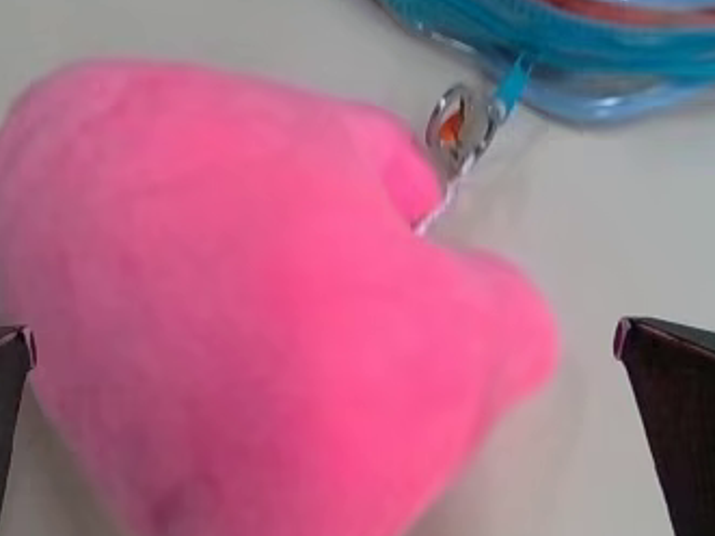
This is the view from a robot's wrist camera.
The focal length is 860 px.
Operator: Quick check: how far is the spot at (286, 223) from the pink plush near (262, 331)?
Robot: Roughly 1.6 cm.
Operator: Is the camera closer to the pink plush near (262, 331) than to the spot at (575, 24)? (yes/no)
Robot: Yes.
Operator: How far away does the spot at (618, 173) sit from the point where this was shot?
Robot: The depth is 20.0 cm.
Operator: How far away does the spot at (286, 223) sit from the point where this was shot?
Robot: Close to 11.6 cm.
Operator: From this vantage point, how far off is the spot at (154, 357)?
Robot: Close to 11.0 cm.
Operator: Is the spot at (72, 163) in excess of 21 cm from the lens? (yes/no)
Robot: No.
